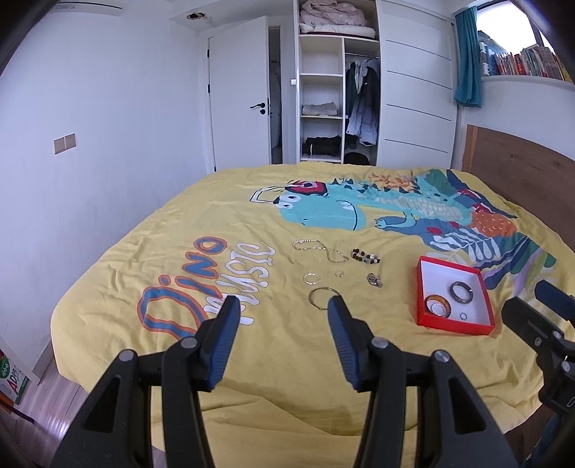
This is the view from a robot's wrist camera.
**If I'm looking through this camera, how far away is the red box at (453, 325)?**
33 centimetres.

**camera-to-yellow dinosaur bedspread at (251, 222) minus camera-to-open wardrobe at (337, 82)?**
-86 centimetres.

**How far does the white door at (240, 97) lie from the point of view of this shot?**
181 centimetres.

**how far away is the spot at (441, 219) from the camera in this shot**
74 centimetres.

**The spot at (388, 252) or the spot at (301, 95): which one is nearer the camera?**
The spot at (388, 252).

